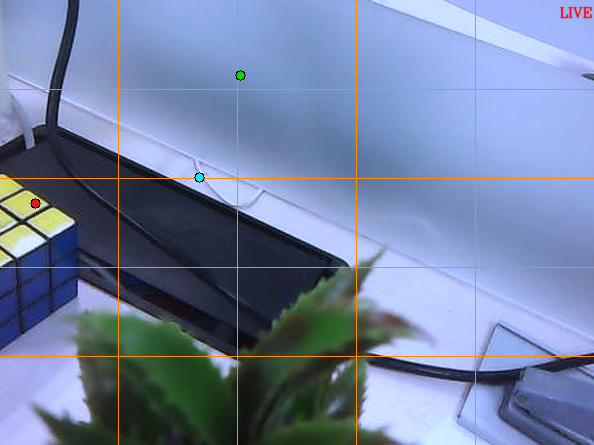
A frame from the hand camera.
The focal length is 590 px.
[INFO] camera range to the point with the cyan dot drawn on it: 457 millimeters
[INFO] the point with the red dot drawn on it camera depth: 311 millimeters
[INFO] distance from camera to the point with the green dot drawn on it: 419 millimeters
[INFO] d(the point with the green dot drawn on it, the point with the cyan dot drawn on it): 88 millimeters
